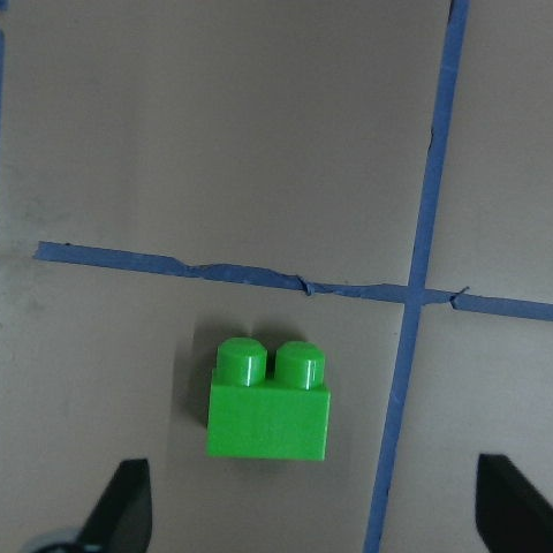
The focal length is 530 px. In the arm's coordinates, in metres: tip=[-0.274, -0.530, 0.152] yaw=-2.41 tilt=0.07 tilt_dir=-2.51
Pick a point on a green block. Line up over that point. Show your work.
Green block: at (264, 417)
Spot straight below the gripper: (278, 364)
Gap right in the image ≈ -0.009 m
Gap up in the image ≈ -0.027 m
Image right, in the arm's axes = (cos(yaw), sin(yaw)) = (cos(-2.41), sin(-2.41)) = (-0.744, -0.668)
Image up, in the arm's axes = (-sin(yaw), cos(yaw)) = (0.668, -0.744)
Move = gap right × image right + gap up × image up = -0.009 × (-0.744, -0.668) + (-0.027) × (0.668, -0.744) = (-0.011, 0.026) m
Target = tip + move = (-0.274, -0.530) + (-0.011, 0.026) = (-0.285, -0.504) m
Length of the move = √((-0.011)² + 0.026²) = 0.028 m
Lined up to begin with (within 0.02 m)? 0.028 ≥ 0.02, so no
